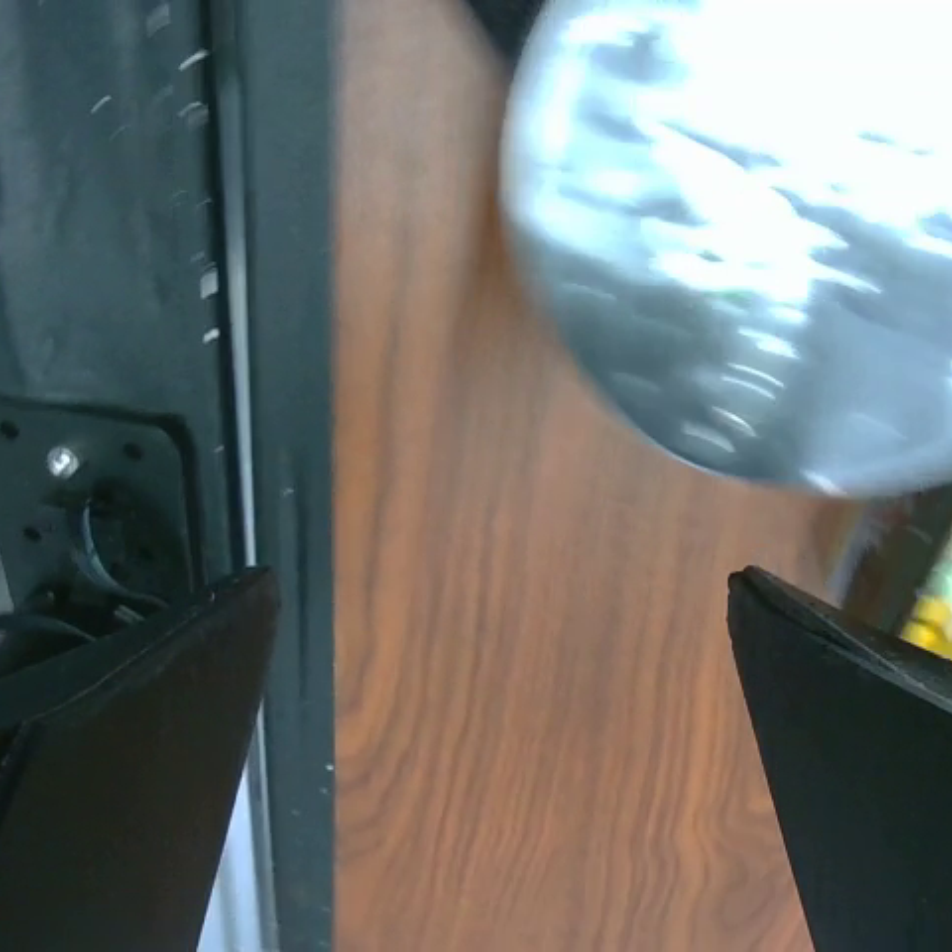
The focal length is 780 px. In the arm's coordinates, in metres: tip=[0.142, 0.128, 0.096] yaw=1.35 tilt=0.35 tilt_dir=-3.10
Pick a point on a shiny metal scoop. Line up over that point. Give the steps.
Shiny metal scoop: at (818, 229)
Where the gripper would land: (531, 390)
Offset right in the picture ≈ 0.044 m
Offset up in the picture ≈ 0.068 m
Picture right, in the arm's axes = (cos(yaw), sin(yaw)) = (cos(1.35), sin(1.35)) = (0.219, 0.976)
Picture up, in the arm's axes = (-sin(yaw), cos(yaw)) = (-0.976, 0.219)
Move = offset right × picture right + offset up × picture up = 0.044 × (0.219, 0.976) + 0.068 × (-0.976, 0.219) = (-0.057, 0.058) m
Goal = tip + move = (0.142, 0.128) + (-0.057, 0.058) = (0.085, 0.186) m
Distance to move = √((-0.057)² + 0.058²) = 0.081 m
Lined up to begin with (within 0.02 m)? 0.081 ≥ 0.02, so no
